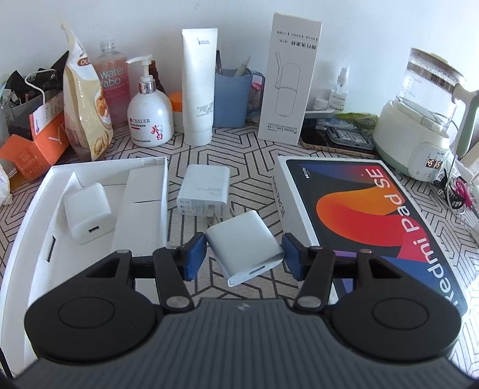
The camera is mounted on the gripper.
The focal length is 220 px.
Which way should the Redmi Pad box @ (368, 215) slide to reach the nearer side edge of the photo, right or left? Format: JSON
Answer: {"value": "right"}
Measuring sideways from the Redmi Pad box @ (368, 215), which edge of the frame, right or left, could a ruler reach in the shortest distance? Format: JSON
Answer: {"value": "right"}
